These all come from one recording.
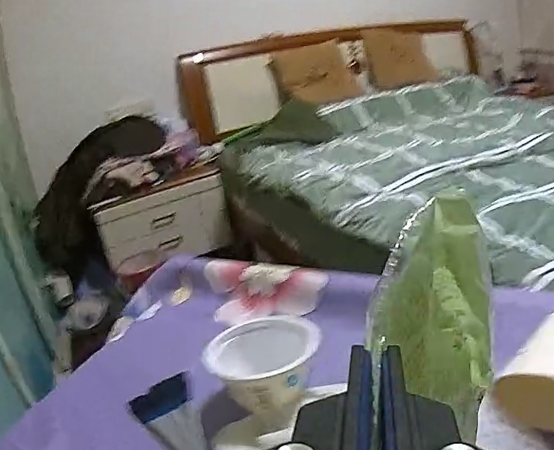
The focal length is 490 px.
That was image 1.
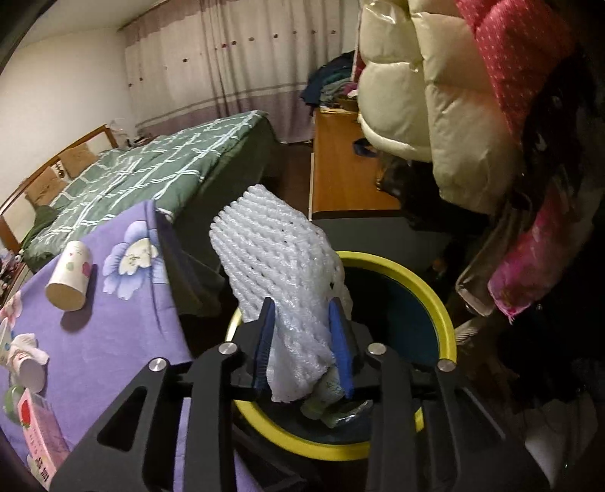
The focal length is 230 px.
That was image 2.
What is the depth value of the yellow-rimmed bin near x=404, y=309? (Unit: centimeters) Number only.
26
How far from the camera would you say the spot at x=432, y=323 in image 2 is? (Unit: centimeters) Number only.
22
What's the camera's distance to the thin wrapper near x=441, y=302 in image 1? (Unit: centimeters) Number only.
12
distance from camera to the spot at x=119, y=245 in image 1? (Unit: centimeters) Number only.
206
